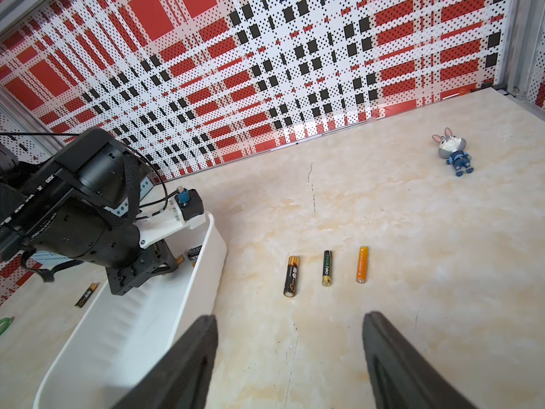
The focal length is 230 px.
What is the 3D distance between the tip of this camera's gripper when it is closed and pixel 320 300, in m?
0.188

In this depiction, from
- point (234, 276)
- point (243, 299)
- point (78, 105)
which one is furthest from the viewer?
point (78, 105)

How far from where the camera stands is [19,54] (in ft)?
2.059

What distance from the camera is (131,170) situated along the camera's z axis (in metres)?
0.267

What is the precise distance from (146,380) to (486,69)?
67.8 centimetres

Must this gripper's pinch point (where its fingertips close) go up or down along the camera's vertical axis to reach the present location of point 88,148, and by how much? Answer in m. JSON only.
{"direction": "up", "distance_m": 0.104}

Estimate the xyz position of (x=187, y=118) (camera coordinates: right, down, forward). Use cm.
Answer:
(-23.7, -22.8, 66.2)

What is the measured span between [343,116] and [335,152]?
0.158m

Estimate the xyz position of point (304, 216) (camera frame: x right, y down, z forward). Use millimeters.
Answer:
(54, 19, 377)

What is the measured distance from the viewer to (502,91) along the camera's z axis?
424 millimetres

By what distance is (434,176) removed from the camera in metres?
0.322

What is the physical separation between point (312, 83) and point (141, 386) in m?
0.590

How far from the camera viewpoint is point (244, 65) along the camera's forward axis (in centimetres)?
54.8

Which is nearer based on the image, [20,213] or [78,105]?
[20,213]

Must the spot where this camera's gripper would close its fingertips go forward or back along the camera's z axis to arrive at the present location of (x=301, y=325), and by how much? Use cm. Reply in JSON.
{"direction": "forward", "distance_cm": 16.1}

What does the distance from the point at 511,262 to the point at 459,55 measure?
43.3cm

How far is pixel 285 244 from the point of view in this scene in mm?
352

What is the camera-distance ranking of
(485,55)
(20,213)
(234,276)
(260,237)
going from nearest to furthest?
1. (20,213)
2. (234,276)
3. (260,237)
4. (485,55)

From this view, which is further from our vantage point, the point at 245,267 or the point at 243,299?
the point at 245,267

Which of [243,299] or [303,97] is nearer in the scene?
[243,299]

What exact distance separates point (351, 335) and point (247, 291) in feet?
0.477

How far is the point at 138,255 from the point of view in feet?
1.047

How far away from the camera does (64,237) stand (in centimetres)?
24.1

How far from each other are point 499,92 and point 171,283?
70.5cm

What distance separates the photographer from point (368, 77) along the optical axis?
0.509 metres

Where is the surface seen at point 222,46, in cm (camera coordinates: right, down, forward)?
(-11.4, -33.9, 53.1)

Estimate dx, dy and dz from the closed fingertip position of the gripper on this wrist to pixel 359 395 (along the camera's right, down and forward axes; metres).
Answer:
(0.068, 0.104, 0.099)
